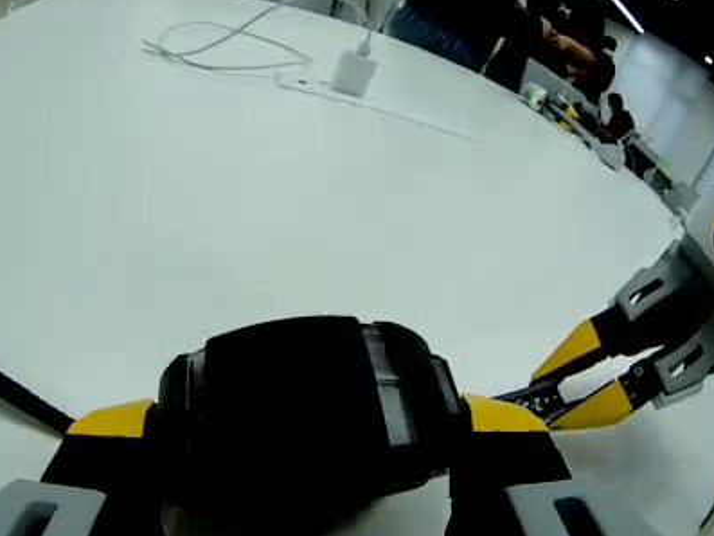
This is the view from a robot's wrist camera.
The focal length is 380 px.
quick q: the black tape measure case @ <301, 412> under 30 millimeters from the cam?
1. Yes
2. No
2

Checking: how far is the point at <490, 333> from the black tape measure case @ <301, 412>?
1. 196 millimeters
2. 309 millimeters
1

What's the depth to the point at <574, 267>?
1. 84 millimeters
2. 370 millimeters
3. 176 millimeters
2

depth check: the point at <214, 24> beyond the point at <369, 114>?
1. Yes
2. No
1

